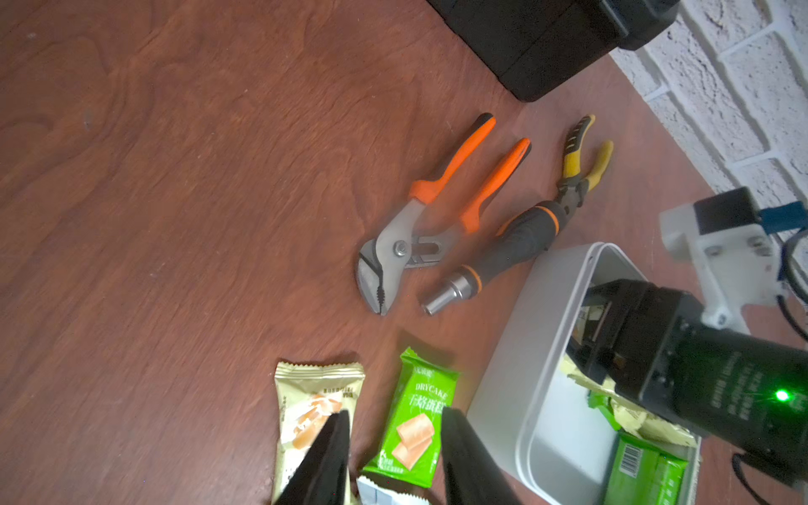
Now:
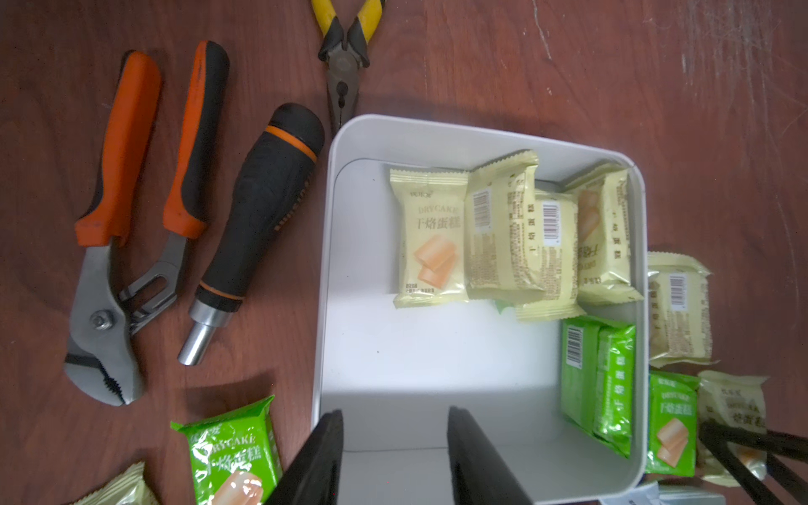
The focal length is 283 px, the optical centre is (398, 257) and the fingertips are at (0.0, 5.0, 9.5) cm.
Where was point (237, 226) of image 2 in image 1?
[507, 249]
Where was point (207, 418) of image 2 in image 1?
[426, 361]
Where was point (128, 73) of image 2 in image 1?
[487, 125]
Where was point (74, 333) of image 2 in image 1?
[378, 244]
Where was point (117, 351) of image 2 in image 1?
[395, 274]
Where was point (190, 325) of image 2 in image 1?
[438, 287]
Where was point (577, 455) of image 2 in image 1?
out of view
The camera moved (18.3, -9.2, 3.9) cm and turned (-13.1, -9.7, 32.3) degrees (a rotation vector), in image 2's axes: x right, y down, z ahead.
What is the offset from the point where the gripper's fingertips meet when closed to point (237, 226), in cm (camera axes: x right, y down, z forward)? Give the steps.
Same point in image 1: (507, 249)
Lens distortion: small
Corrected for the turn = (507, 249) rotated by (13.1, 9.7, -32.3) degrees = (528, 101)
Parallax in x = 528 - 237 = 291 px
Pixels from centre = 528 - 398 = 130 px
Depth = (focal length * move right - pixels from centre * move ahead) / parallax = (283 * 18.3 - 130 * 3.9) / 291 = (5178.9 - 507) / 291 = 4671.9 / 291 = 16.1 cm
Right of the camera = (x - centre x) * depth / focal length = (237 - 398) * 16.1 / 283 = -9.2 cm
Down from the camera = (y - centre y) * depth / focal length = (226 - 257) * 16.1 / 283 = -1.8 cm
From the fingertips = (right, down, depth) - fingertips = (-9.2, -1.8, 16.1) - (0.0, 5.0, 9.5) = (-9.2, -6.8, 6.6) cm
Would the fingertips close on that exact spot? no
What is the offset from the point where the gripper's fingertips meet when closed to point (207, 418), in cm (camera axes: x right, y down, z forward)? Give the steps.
Same point in image 1: (426, 361)
Lens distortion: small
Corrected for the turn = (426, 361) rotated by (13.1, 9.7, -32.3) degrees = (505, 255)
Parallax in x = 505 - 207 = 298 px
Pixels from centre = 505 - 398 = 107 px
Depth = (focal length * move right - pixels from centre * move ahead) / parallax = (283 * 18.3 - 107 * 3.9) / 298 = (5178.9 - 417.3) / 298 = 4761.6 / 298 = 16.0 cm
Right of the camera ≈ -10.9 cm
Down from the camera ≈ 8.5 cm
From the fingertips = (right, down, depth) - fingertips = (-10.9, 8.5, 16.0) - (0.0, 5.0, 9.5) = (-10.9, 3.5, 6.5) cm
Would the fingertips close on that exact spot? no
